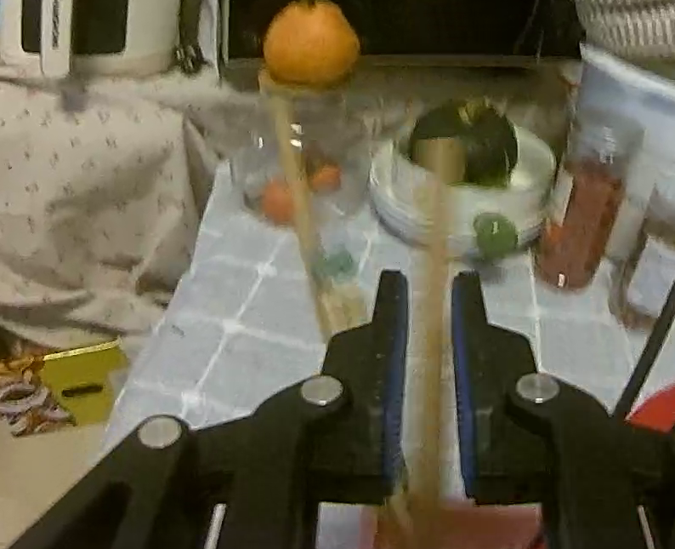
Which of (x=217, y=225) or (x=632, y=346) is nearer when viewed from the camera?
(x=632, y=346)

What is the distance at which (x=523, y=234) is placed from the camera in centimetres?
41.0

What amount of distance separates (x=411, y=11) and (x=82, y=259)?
453 millimetres

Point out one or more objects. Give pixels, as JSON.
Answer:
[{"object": "wooden chopstick", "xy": [430, 303]}]

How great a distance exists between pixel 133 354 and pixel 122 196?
19.1 centimetres

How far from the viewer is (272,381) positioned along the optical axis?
1.075 ft

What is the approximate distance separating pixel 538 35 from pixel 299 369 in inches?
18.31

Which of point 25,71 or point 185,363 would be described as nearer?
point 185,363

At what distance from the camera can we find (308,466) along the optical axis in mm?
73

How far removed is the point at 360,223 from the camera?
0.478 metres

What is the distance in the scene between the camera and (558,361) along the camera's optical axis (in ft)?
1.133

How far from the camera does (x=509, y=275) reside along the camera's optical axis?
1.398 ft

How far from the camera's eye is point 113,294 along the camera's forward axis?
0.575 metres

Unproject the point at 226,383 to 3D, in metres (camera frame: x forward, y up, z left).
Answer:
(0.325, -0.071, 0.071)

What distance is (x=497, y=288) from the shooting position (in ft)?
1.347

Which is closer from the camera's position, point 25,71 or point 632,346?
point 632,346

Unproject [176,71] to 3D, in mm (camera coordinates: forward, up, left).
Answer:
(546, 219, 191)

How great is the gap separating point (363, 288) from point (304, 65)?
18.1 cm
